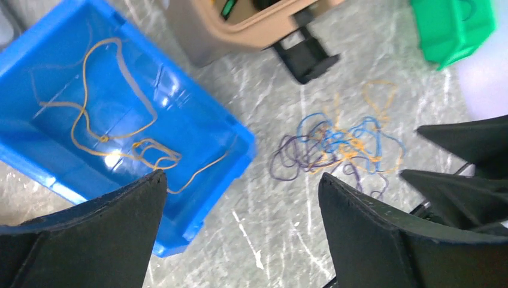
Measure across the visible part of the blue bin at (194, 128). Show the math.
True size ≈ 14.9 cm
Opposite edges: (60, 194), (164, 56)
Apparent size = √((164 − 60)² + (194 − 56)²) = 173 px
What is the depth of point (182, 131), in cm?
35.5
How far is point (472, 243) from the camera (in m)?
0.04
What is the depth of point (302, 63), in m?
0.27
